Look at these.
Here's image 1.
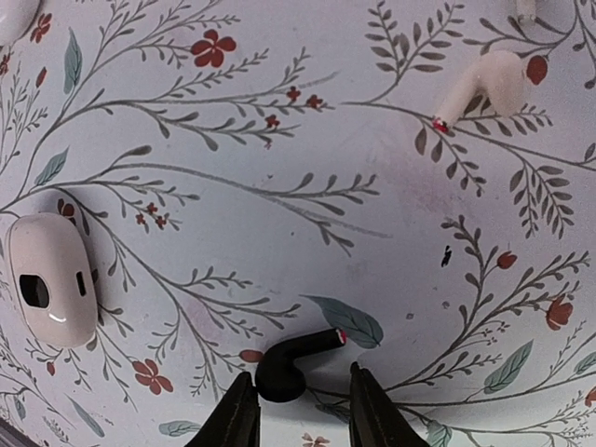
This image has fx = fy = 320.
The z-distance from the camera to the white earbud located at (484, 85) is 7cm.
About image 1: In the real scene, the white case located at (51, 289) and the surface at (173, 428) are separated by 8cm, point to point.
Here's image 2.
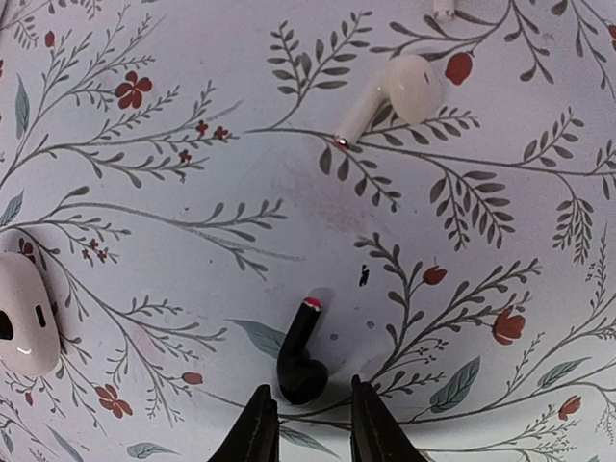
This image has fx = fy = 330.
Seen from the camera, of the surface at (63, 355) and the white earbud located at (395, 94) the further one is the surface at (63, 355).
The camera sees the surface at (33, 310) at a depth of 9cm.
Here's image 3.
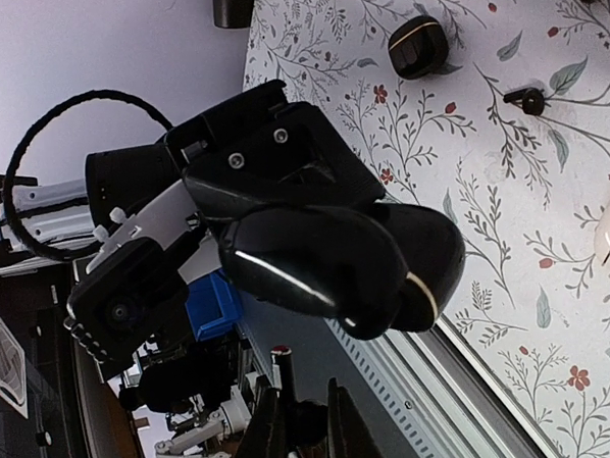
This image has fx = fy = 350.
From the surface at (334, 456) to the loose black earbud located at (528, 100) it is 21cm.
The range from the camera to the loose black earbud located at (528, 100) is 17cm.
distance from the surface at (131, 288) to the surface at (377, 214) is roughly 10cm
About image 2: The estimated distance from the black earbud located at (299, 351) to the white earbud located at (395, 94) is 8cm.
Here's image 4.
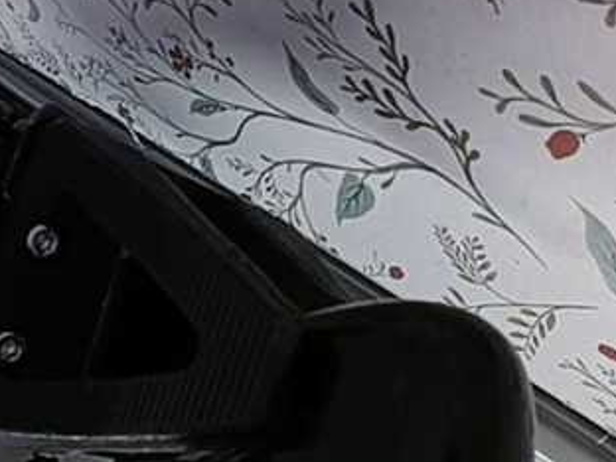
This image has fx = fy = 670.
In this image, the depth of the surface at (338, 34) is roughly 19cm.
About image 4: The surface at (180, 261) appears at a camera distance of 10cm.
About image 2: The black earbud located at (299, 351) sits 9cm from the camera.
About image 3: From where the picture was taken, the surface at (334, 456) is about 6cm away.
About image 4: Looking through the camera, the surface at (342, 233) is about 26cm away.
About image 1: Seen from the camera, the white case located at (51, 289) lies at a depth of 8cm.
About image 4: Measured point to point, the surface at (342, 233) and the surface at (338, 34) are 9cm apart.
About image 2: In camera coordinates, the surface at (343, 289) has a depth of 9cm.
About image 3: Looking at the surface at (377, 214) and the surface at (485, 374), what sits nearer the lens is the surface at (377, 214).
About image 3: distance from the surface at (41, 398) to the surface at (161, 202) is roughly 518cm
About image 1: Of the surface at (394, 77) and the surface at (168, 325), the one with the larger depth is the surface at (168, 325).
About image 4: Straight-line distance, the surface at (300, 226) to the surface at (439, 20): 14cm.
